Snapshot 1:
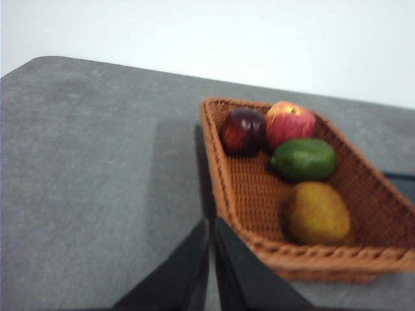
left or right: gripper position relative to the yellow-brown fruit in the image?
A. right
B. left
B.
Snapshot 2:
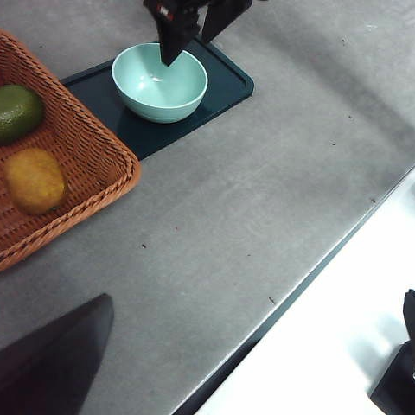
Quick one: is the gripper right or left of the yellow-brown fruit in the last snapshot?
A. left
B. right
B.
